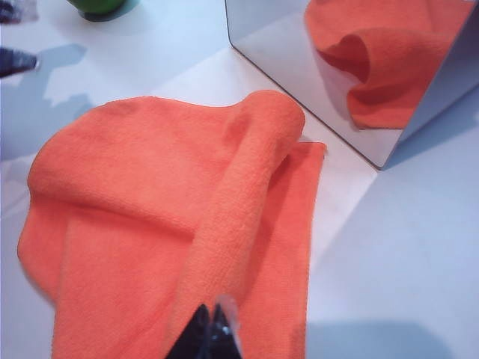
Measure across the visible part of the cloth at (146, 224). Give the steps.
Real size: about 21.7 cm
Edges: (25, 224), (310, 224)
Size in the image = 310 - 25 = 285 px
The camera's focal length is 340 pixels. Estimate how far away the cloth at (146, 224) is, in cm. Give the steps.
Depth = focal length * real size / size in the image = 340 * 21.7 / 285 = 25.9 cm
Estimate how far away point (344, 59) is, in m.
0.214
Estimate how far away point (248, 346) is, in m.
0.208
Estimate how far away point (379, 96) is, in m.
0.214
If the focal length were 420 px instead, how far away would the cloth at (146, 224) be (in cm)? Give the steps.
Depth = focal length * real size / size in the image = 420 * 21.7 / 285 = 32.0 cm
